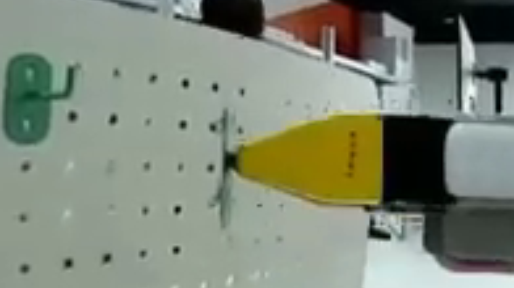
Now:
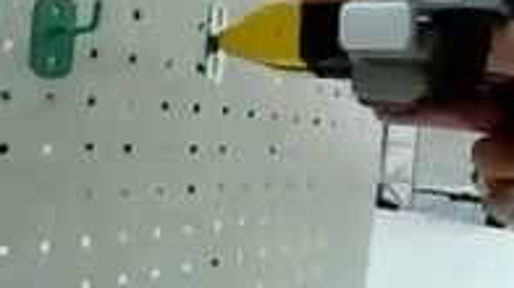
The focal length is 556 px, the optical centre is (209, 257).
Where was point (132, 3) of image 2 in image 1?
[111, 62]
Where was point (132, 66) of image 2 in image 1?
[112, 128]
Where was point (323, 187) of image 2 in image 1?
[312, 239]
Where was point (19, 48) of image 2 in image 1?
out of view
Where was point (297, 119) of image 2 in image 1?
hidden
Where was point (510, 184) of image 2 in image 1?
moved
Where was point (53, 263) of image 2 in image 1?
out of view
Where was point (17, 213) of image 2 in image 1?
out of view
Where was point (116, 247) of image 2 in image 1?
out of view
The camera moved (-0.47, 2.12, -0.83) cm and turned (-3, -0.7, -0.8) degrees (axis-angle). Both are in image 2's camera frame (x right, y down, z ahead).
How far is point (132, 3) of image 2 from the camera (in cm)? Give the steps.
In image 1: (111, 62)
Lens distortion: too large to triangulate
Depth by eye ≈ 28.8 cm
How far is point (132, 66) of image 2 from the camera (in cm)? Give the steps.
In image 1: (112, 128)
Lens distortion: too large to triangulate
Depth by eye ≈ 29.9 cm
